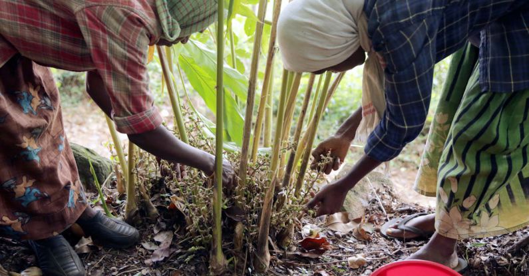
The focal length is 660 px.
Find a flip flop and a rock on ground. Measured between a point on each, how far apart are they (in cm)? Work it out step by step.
Flip flop: pixel (406, 229), depth ≈ 216.3 cm
Rock on ground: pixel (84, 166), depth ≈ 230.4 cm
Gap across the image ≈ 111.8 cm
Depth gap = 230.4 - 216.3 = 14.1 cm
Straight-line distance = √(gap across the image² + depth gap²) = √(111.8² + 14.1²) = 112.7 cm
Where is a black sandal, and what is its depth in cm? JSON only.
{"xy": [109, 231], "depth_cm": 196.0}
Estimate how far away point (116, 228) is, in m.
1.969
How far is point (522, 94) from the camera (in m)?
1.760
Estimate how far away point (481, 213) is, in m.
1.888
